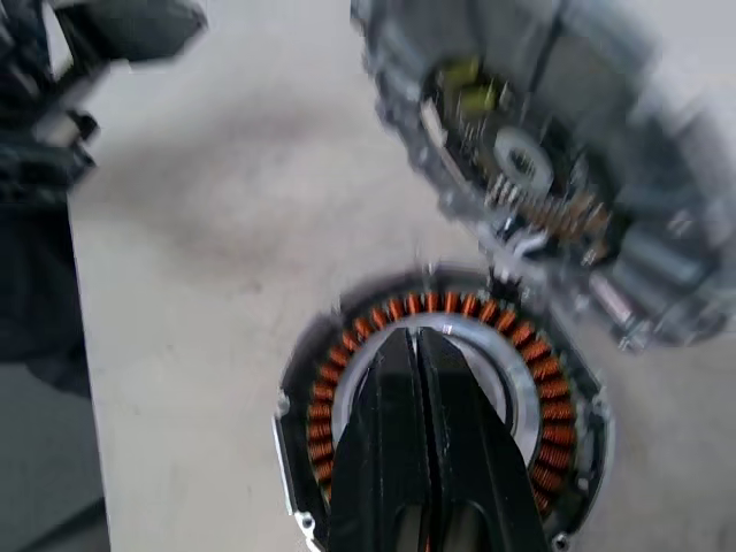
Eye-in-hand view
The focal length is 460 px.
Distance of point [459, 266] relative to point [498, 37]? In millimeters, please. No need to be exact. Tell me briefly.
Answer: It's about 111 millimetres.
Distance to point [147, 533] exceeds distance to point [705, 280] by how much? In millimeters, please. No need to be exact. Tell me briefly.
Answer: 87 millimetres, approximately.
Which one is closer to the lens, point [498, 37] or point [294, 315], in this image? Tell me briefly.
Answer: Point [498, 37], I think.
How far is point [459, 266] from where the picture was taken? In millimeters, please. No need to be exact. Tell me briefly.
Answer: About 174 millimetres from the camera.
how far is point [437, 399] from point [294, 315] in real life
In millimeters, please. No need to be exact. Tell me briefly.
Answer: approx 122 millimetres
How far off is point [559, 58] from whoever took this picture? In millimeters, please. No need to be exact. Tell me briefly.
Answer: About 63 millimetres from the camera.
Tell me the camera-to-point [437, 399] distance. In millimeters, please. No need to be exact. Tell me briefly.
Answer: About 73 millimetres.
